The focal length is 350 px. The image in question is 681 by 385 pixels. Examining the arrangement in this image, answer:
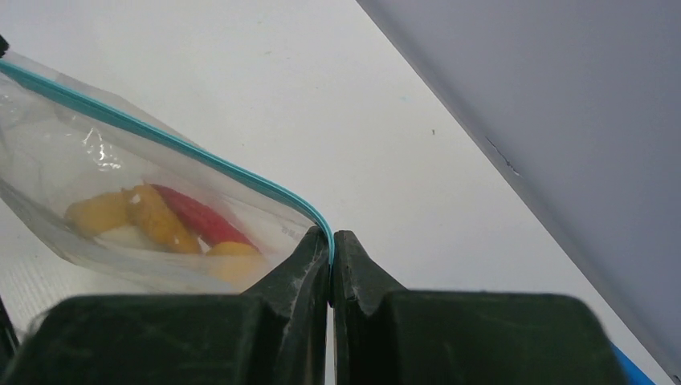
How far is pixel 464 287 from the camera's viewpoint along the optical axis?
0.509 m

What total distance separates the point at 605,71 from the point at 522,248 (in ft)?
0.953

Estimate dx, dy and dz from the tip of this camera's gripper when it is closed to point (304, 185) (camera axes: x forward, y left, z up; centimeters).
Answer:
(35.1, 4.5, 2.6)

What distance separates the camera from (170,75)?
1.678 feet

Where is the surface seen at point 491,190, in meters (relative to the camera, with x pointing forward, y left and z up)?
(0.615, -0.273, 0.001)

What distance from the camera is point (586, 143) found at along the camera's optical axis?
54.4cm

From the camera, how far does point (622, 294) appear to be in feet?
1.912

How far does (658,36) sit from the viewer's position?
431 millimetres

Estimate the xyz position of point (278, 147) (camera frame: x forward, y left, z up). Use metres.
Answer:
(0.514, 0.088, 0.064)

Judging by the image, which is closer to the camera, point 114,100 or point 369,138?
point 114,100

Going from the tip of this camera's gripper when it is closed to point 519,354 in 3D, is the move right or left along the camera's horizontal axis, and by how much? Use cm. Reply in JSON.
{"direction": "right", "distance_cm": 1.8}

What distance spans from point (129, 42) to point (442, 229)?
55.7 cm

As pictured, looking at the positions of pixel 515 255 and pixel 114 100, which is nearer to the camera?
pixel 114 100

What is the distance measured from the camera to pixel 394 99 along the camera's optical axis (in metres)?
0.641

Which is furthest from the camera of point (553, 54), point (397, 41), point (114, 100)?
point (397, 41)

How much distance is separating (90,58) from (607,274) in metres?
0.887

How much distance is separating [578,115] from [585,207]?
158 mm

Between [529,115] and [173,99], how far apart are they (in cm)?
57.9

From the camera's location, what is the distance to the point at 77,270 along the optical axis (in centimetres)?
36.7

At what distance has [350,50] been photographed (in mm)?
665

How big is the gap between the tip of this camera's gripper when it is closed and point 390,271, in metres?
0.354

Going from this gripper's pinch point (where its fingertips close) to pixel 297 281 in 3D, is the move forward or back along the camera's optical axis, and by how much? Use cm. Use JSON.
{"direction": "back", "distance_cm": 6.3}

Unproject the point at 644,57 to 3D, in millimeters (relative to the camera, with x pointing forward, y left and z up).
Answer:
(449, -402, 175)

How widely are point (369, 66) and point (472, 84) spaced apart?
20.0cm

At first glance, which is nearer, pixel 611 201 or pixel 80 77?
pixel 80 77

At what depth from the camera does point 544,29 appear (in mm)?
528

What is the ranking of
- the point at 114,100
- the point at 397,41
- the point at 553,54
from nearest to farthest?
1. the point at 114,100
2. the point at 553,54
3. the point at 397,41
